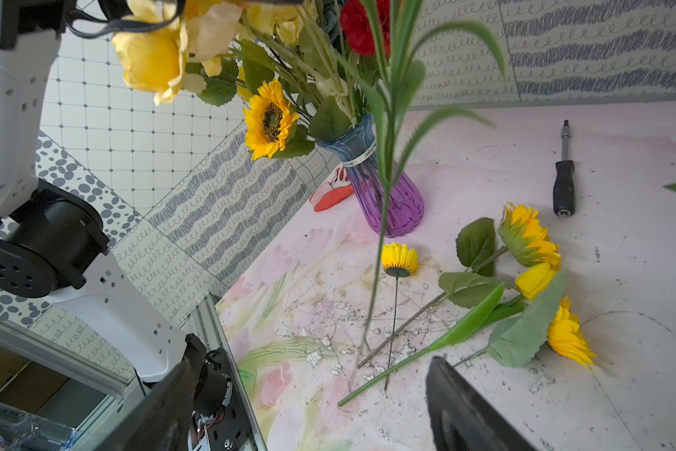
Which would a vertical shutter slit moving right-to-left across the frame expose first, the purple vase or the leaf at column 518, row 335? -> the leaf
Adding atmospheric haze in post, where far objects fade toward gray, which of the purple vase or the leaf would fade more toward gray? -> the purple vase
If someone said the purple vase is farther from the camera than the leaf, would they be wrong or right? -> right
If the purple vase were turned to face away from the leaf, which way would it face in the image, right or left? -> left
